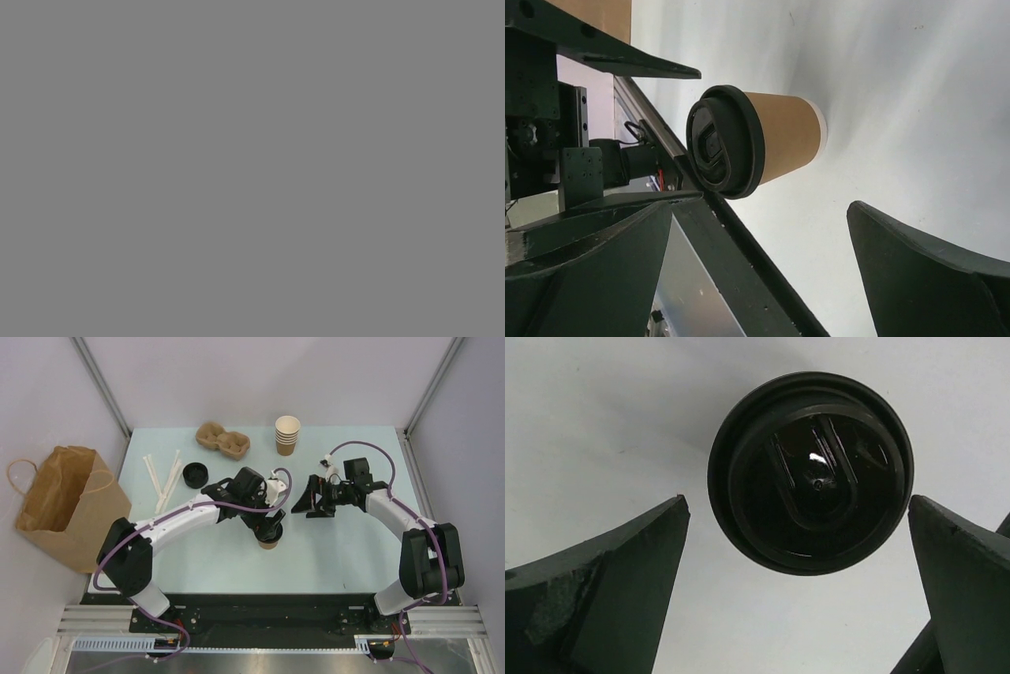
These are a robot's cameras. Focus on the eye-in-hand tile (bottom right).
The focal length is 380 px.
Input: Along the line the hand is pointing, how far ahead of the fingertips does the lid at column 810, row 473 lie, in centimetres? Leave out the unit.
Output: 0.9
